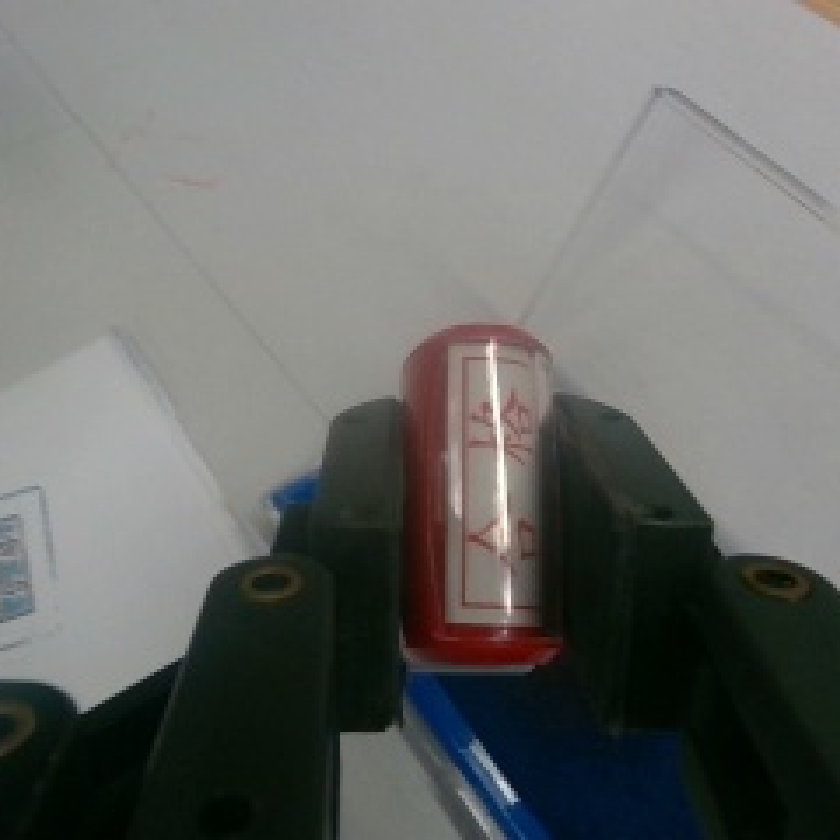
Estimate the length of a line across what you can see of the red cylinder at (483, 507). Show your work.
Actual size ≈ 4.2 cm
Opposite edges: (483, 327), (483, 670)
Size in the image = 670 - 327 = 343 px
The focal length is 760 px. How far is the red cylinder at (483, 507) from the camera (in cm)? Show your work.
Depth = focal length × actual size / size in the image = 760 × 4.2 / 343 = 9.3 cm
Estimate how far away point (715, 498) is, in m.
0.218
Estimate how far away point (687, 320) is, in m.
0.250
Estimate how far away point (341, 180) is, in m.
0.281
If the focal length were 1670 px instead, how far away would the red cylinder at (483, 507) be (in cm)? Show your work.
Depth = focal length × actual size / size in the image = 1670 × 4.2 / 343 = 20.4 cm
